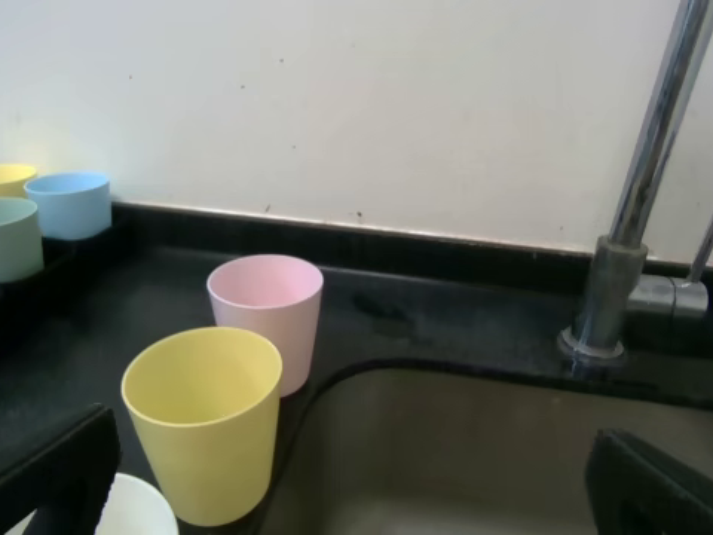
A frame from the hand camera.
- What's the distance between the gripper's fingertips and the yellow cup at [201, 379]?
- Around 19.8 centimetres
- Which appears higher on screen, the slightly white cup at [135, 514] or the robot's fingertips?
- The robot's fingertips
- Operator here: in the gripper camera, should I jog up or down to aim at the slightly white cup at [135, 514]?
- Down
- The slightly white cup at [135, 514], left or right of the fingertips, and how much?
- Left by 11.6 centimetres
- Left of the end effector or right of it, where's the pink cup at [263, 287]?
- Left
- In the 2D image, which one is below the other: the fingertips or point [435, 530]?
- Point [435, 530]
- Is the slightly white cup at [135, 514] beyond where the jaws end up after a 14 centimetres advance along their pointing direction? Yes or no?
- No
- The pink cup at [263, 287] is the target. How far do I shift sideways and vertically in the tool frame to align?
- Left by 7.0 centimetres, down by 10.5 centimetres
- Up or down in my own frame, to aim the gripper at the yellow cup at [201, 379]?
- Down
